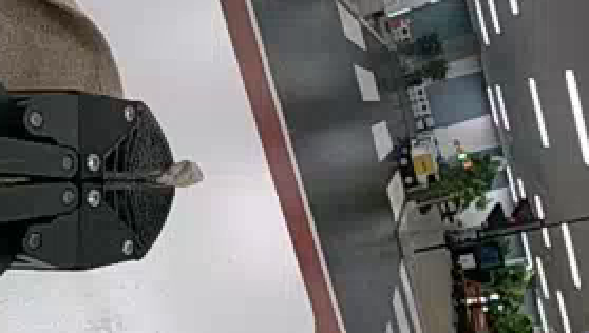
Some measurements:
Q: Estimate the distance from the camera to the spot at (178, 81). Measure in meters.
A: Along the camera's viewing axis, the spot at (178, 81) is 0.44 metres out.
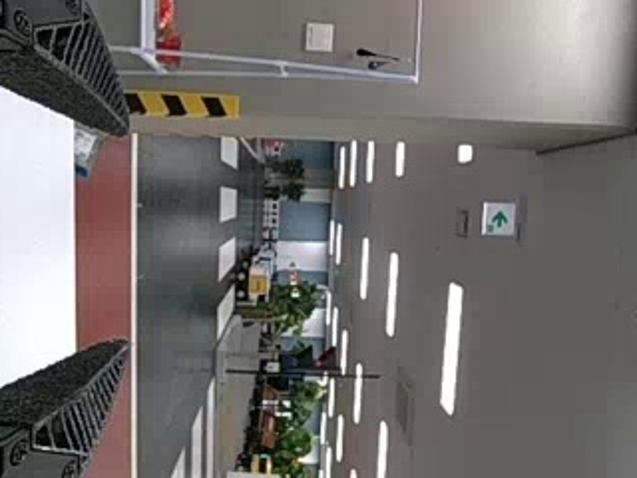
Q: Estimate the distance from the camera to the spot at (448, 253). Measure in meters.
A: Along the camera's viewing axis, the spot at (448, 253) is 4.47 metres out.
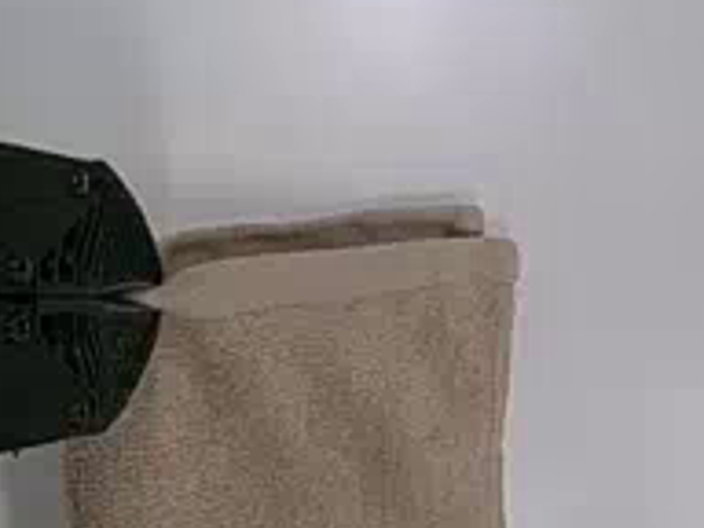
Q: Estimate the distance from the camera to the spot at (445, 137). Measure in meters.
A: Along the camera's viewing axis, the spot at (445, 137) is 0.30 metres out.
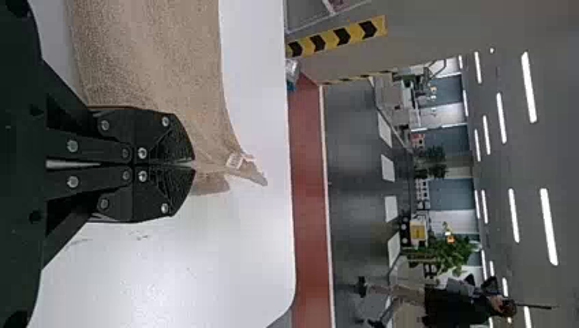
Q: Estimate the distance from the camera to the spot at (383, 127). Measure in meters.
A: Along the camera's viewing axis, the spot at (383, 127) is 7.13 metres out.
